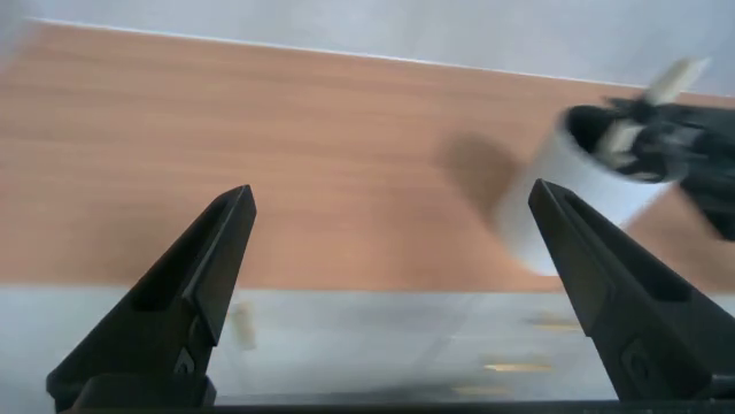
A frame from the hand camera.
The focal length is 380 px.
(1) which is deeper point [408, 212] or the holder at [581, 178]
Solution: point [408, 212]
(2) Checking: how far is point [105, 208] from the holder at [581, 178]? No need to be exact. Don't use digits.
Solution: sixty-one centimetres
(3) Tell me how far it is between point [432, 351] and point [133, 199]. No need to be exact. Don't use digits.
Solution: sixty-eight centimetres
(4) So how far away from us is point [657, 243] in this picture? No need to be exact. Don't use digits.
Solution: sixty-five centimetres
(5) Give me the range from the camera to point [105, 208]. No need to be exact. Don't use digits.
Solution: fifty centimetres
